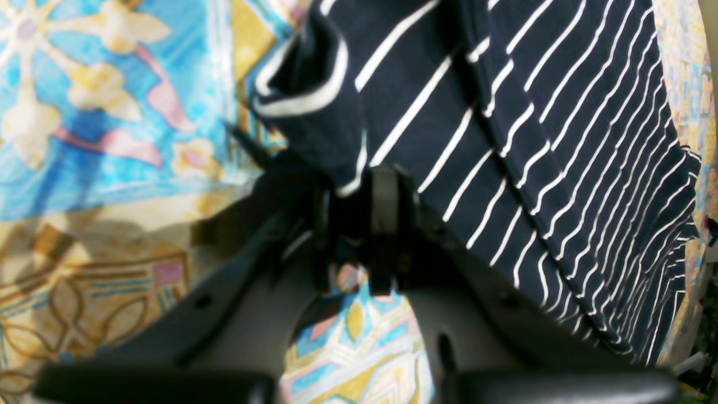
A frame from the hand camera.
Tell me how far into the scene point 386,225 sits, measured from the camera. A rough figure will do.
Roughly 9 centimeters from the viewpoint.

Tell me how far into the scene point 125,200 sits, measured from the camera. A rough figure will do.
Roughly 8 centimeters from the viewpoint.

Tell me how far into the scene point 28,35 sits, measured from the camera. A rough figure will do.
Roughly 7 centimeters from the viewpoint.

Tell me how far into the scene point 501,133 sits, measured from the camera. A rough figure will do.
Roughly 16 centimeters from the viewpoint.

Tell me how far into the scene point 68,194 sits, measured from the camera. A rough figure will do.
Roughly 8 centimeters from the viewpoint.

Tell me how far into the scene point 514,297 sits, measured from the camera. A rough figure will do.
Roughly 6 centimeters from the viewpoint.

